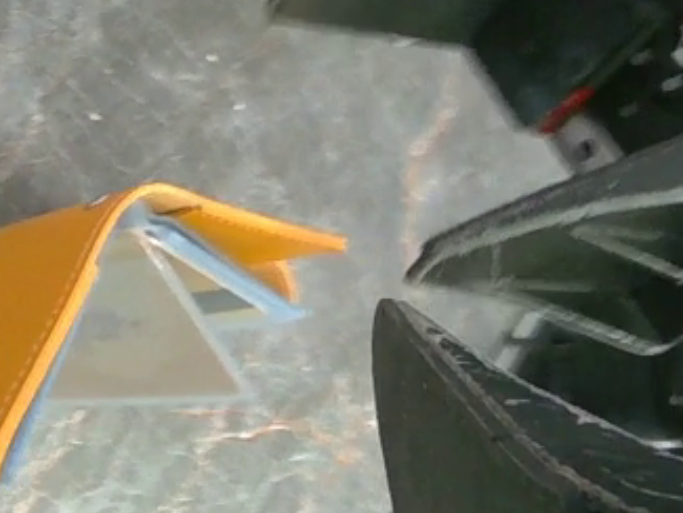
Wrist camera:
Work out how far the spot at 17,474 is from the camera's viewpoint. Tell me briefly.
Answer: 11.0 inches.
Work out how far the spot at 207,299 is from the camera's viewpoint. Tell me briefly.
Answer: 9.3 inches.
Work out how far the spot at 26,366 is from the camera's viewpoint. Tell me briefly.
Answer: 7.0 inches.
Work out how far the spot at 488,40 is from the camera's viewpoint. Tell me briefly.
Answer: 11.4 inches.
